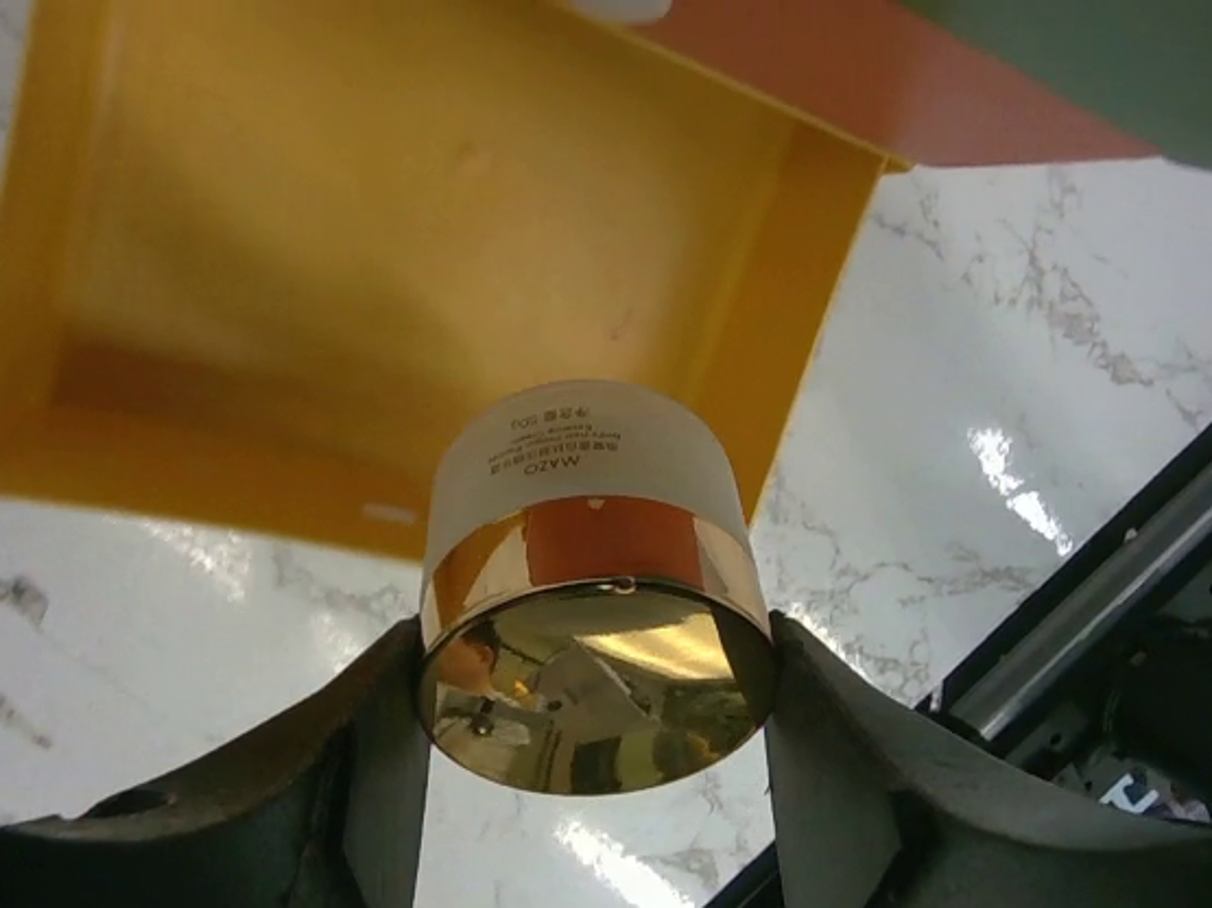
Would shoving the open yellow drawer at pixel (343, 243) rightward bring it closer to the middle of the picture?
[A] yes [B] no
A
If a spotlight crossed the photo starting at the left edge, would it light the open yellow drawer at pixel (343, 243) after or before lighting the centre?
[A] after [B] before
B
